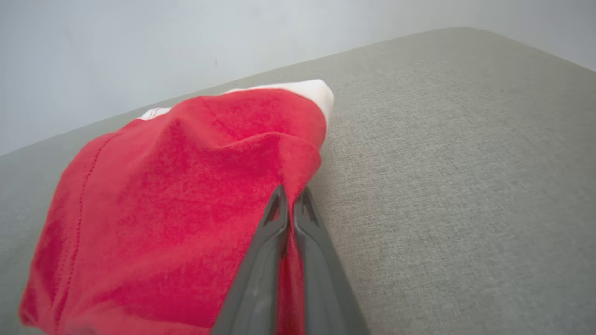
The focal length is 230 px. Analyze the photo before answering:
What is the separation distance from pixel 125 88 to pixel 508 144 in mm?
710

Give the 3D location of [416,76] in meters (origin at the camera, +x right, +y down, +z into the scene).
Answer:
(0.129, -0.121, 0.248)

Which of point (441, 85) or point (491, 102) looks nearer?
point (491, 102)

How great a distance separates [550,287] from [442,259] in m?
0.050

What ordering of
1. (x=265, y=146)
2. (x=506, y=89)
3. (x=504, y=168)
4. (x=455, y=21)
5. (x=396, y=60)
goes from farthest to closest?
(x=455, y=21) → (x=396, y=60) → (x=506, y=89) → (x=504, y=168) → (x=265, y=146)

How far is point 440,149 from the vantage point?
17.0cm

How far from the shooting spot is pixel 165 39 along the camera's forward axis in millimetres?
476

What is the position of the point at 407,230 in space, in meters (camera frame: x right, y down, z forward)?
(0.065, 0.027, 0.136)

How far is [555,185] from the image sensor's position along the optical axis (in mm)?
135

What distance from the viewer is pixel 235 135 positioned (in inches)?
5.00

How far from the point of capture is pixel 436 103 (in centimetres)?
20.7

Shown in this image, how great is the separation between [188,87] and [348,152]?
1.699ft

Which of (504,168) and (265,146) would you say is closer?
(265,146)

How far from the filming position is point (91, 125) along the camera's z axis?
35.7 cm

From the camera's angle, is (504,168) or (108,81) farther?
(108,81)

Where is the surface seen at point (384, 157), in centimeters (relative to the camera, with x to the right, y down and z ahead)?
(6.5, -2.1, 17.4)

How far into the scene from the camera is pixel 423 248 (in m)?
0.129

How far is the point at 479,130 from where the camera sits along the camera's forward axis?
176 mm

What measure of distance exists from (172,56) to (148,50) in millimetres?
50

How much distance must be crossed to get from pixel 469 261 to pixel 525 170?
0.267ft

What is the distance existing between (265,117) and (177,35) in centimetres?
50.8

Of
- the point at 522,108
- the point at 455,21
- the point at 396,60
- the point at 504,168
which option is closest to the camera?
the point at 504,168

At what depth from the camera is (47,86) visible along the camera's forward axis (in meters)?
0.505
